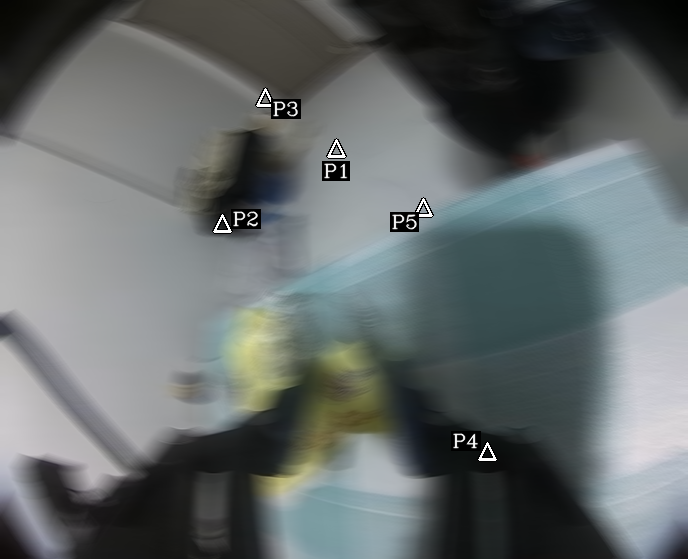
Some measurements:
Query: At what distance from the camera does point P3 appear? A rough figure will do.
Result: 67 inches
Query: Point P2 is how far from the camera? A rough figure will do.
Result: 41 inches
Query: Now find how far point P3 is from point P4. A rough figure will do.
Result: 99 inches
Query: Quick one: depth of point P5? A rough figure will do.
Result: 27 inches
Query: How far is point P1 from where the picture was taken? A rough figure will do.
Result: 42 inches
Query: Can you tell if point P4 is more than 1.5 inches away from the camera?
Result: Yes
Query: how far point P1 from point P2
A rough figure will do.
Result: 24 inches
